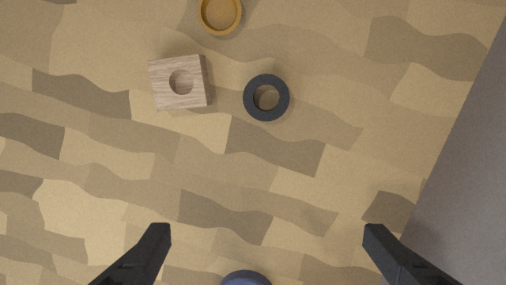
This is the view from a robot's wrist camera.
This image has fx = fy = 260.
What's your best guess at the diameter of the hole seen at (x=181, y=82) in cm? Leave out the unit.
3.0
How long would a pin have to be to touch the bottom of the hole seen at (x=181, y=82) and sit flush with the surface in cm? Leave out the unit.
1.1
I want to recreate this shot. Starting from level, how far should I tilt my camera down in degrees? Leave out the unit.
76
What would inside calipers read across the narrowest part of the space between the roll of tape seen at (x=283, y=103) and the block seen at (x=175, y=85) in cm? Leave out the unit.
4.2
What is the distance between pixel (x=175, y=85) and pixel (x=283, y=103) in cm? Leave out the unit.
13.4
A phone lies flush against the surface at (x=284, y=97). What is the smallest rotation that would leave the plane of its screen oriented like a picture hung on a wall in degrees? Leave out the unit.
89
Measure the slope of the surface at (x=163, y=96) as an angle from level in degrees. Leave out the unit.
0
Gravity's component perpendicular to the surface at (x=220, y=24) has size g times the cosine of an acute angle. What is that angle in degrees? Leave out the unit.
2
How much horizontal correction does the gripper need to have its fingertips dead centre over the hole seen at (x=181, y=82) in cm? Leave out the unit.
12.6
